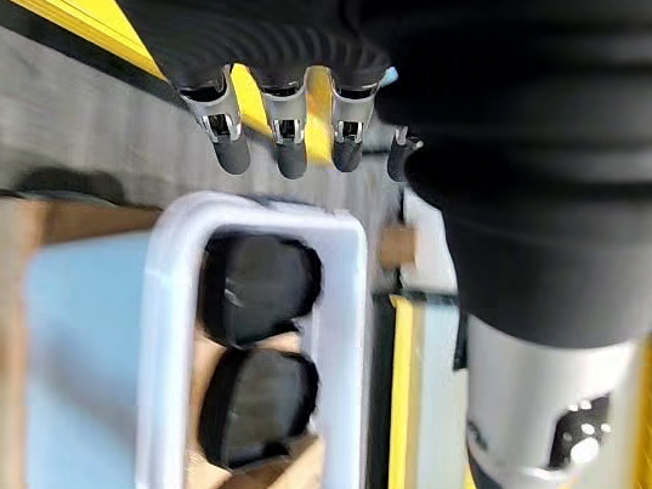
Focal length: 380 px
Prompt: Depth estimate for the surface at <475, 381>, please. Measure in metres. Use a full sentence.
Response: The surface at <475, 381> appears at a camera distance of 0.078 metres.

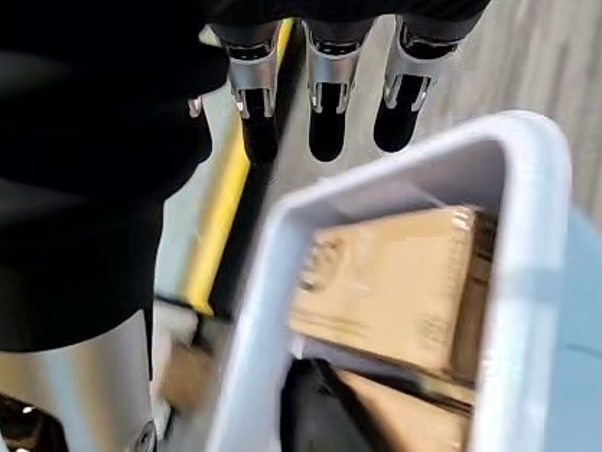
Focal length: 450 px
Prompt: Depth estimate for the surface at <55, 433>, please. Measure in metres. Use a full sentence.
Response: The surface at <55, 433> appears at a camera distance of 0.088 metres.

